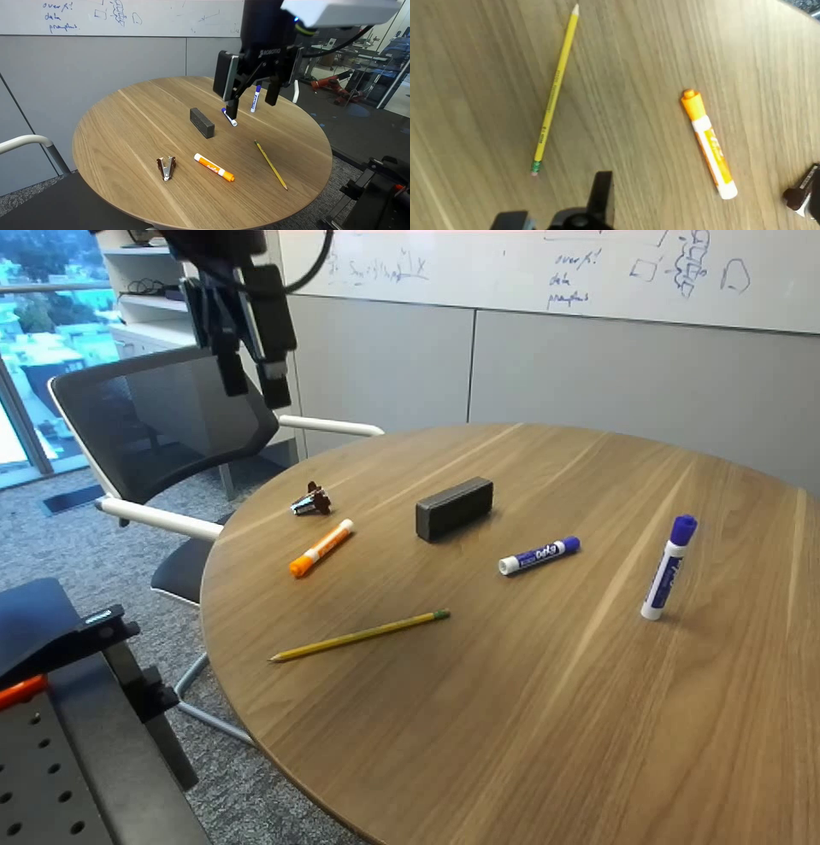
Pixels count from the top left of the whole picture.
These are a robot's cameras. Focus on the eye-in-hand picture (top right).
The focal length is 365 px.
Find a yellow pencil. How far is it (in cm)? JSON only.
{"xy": [555, 90], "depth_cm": 37.1}
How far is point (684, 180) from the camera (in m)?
0.40
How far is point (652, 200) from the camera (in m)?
0.41
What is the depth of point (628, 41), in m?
0.35
